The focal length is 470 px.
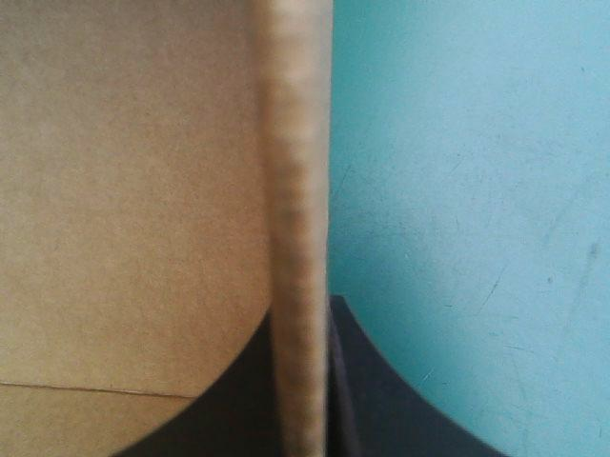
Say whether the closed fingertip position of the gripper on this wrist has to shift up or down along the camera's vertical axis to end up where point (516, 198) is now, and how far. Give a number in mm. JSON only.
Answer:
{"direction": "up", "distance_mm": 38}

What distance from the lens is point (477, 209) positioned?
1.210 feet

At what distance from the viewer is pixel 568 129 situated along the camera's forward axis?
0.367 meters

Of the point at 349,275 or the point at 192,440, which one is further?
the point at 349,275

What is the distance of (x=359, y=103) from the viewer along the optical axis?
41.5 centimetres

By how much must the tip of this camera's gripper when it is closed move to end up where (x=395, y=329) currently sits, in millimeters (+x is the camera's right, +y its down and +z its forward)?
(69, 63, 241)

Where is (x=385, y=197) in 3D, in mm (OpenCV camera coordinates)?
(68, -7, 389)

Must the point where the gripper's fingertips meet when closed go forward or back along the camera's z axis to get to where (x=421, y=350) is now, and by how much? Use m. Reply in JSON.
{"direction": "forward", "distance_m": 0.233}

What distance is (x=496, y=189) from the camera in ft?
1.210

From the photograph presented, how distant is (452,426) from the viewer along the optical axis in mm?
68

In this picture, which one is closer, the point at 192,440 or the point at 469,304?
the point at 192,440

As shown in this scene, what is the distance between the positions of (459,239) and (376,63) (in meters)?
0.171

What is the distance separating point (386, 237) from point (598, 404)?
0.595 feet

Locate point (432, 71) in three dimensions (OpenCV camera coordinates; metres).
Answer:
(0.110, -0.115, 0.404)

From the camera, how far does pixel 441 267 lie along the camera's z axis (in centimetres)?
36.6

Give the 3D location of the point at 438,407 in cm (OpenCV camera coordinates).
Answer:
(9.8, 14.5, 34.4)

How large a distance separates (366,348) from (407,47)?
1.226 feet

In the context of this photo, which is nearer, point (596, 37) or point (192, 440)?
point (192, 440)

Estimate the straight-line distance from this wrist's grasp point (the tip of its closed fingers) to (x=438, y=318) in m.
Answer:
0.262

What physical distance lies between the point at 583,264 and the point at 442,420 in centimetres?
32.7

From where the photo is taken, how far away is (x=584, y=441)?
0.317 metres

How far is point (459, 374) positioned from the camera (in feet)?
1.133

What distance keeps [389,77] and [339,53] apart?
0.053m

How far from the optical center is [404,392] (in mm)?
78

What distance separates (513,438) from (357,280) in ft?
0.496
